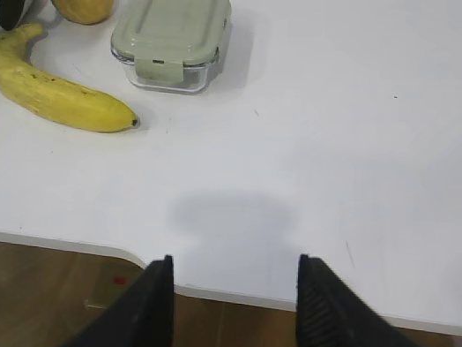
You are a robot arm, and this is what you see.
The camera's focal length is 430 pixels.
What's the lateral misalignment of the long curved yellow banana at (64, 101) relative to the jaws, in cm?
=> 14.9 cm to the left
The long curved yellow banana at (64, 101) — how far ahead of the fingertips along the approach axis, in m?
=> approx. 0.301 m
